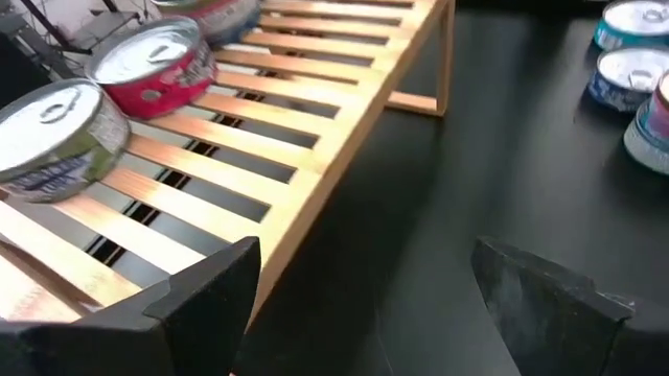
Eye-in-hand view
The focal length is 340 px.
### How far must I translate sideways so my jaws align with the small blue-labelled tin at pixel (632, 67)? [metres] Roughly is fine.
right 0.32

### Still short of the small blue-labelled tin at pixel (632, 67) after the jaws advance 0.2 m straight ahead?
yes

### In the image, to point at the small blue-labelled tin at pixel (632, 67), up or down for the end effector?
up

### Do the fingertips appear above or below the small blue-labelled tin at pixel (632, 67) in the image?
below

